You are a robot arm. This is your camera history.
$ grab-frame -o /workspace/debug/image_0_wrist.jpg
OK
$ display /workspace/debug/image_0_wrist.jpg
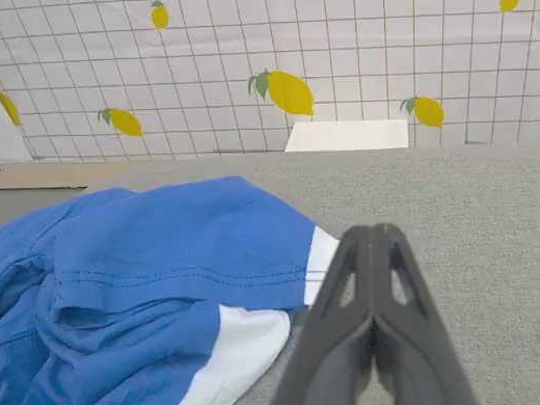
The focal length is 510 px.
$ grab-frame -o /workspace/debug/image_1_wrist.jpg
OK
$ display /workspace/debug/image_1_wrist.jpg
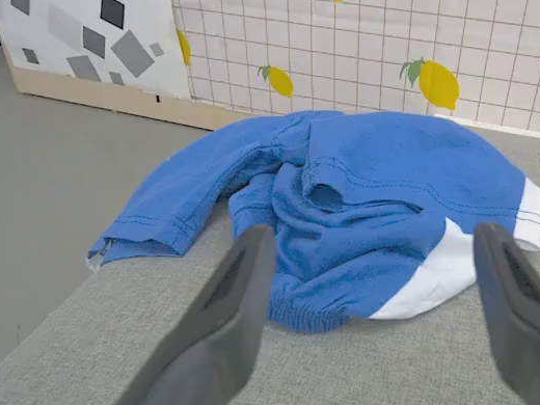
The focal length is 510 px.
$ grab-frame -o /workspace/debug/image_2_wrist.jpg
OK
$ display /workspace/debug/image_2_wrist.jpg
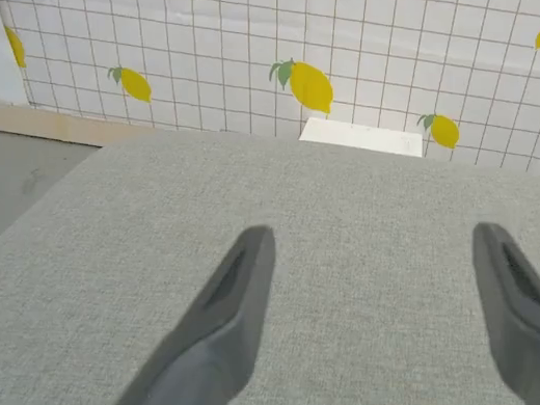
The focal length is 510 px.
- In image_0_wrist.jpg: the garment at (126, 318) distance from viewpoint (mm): 280
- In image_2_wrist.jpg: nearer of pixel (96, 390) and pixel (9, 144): pixel (96, 390)
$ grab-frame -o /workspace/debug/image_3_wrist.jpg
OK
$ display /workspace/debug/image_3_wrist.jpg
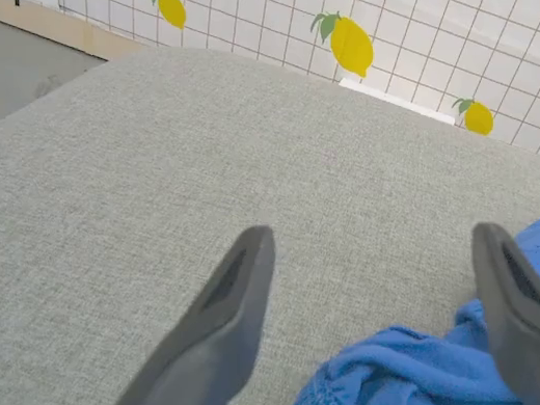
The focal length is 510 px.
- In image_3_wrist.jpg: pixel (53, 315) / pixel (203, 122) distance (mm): 166
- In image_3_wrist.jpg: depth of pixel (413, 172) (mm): 324
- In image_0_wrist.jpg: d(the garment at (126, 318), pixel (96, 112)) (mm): 874
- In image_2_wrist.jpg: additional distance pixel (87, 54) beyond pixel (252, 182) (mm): 619
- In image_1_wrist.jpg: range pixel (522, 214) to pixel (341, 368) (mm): 145
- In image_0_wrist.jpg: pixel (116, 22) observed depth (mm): 952
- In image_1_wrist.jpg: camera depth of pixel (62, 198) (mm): 1120
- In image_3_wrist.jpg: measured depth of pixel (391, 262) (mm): 255
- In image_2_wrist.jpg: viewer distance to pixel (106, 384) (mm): 257
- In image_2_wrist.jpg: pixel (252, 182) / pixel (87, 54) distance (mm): 747
